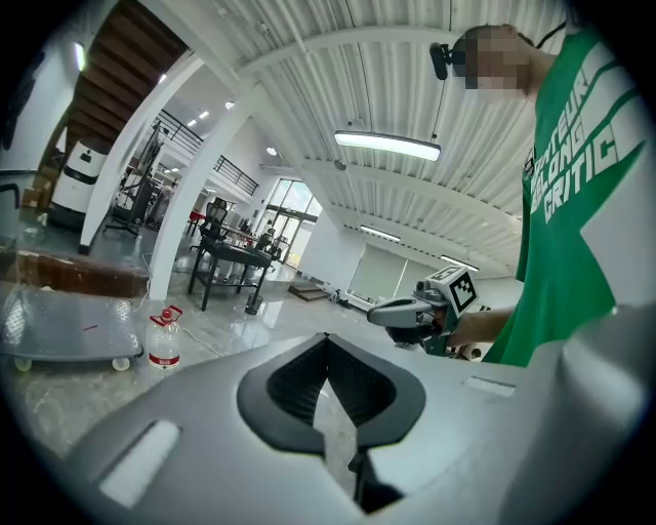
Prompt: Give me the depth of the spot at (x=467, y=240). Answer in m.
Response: 2.87 m.

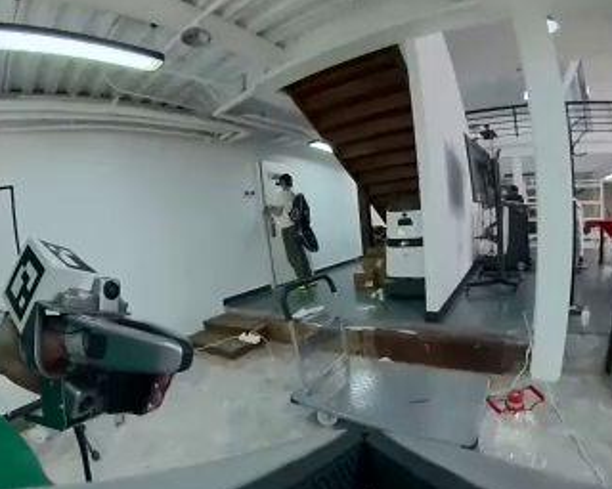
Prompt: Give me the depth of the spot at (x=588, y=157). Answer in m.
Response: 4.83 m.

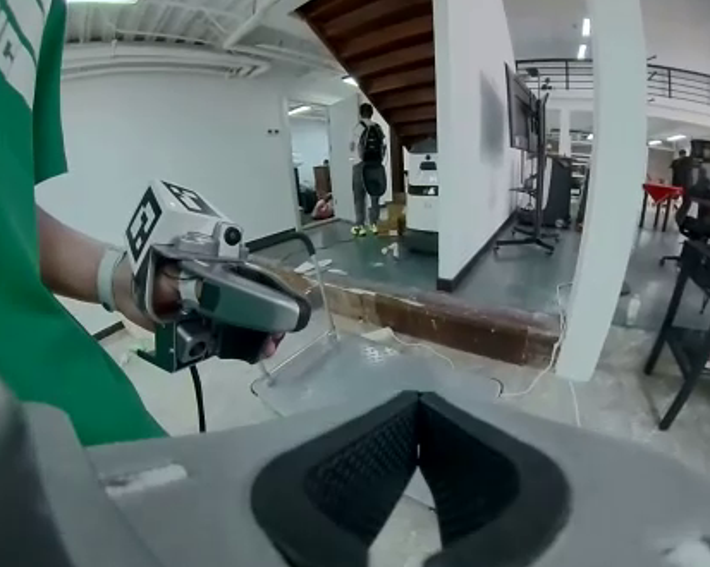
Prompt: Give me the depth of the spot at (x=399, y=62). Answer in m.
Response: 2.00 m.

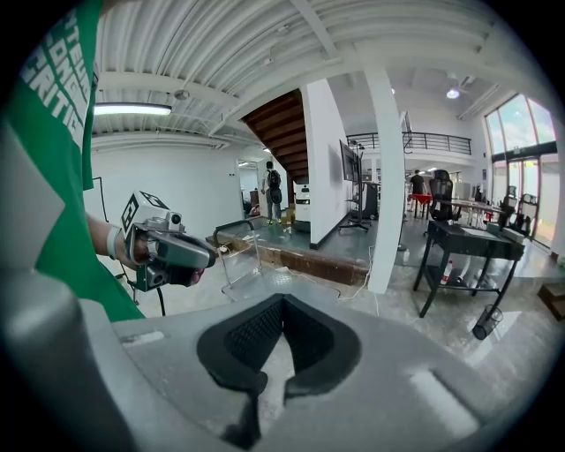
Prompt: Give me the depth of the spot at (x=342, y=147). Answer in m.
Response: 1.90 m.

